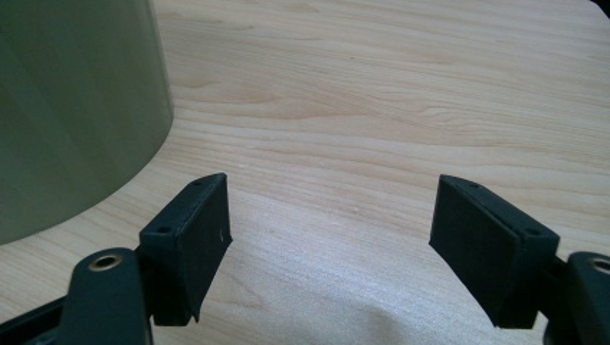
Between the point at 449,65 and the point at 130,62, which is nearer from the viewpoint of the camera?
the point at 130,62

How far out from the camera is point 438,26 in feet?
1.009

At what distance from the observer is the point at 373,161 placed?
178 mm

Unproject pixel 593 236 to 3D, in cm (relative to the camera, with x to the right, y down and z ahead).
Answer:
(14.0, 3.1, 15.0)

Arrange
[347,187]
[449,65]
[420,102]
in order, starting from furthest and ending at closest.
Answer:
[449,65] > [420,102] > [347,187]

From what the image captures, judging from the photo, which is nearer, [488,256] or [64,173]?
[488,256]

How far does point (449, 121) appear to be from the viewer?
0.675ft

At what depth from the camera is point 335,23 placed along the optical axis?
0.302m

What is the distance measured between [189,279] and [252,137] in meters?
0.128

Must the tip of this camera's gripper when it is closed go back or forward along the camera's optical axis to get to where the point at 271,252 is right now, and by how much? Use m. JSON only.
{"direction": "forward", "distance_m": 0.026}

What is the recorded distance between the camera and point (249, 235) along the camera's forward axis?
0.144 m

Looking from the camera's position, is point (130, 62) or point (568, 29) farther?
point (568, 29)

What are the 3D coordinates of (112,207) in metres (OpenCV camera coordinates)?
(-0.094, 0.017, 0.152)

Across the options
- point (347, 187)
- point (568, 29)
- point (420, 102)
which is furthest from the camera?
point (568, 29)

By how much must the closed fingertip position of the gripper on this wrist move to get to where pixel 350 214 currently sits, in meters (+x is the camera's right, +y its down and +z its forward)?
(0.014, 0.014, 0.041)

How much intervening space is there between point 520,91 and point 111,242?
0.282 m

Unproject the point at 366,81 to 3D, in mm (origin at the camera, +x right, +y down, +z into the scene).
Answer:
(46, -68, 235)

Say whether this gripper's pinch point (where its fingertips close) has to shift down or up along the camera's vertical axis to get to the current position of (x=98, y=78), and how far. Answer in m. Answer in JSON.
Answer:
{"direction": "up", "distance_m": 0.045}

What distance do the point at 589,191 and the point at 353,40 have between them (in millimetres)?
202

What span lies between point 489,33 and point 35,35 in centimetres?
34.4

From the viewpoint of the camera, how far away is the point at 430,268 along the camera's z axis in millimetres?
136

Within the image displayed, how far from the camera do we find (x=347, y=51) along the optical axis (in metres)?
0.266

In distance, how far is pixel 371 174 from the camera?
0.171m

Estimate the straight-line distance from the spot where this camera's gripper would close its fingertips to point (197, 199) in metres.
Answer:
0.049

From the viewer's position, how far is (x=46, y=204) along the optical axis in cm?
13.5
